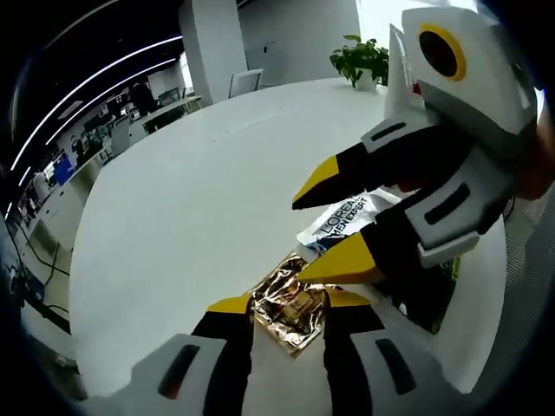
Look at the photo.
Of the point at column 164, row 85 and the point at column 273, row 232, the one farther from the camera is the point at column 164, row 85.
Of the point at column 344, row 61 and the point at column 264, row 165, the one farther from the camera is the point at column 344, row 61.
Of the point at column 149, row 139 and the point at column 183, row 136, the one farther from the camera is the point at column 149, row 139.
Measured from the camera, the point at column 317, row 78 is 2.259 m away.
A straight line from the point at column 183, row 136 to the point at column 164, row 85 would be 5.793 m long.
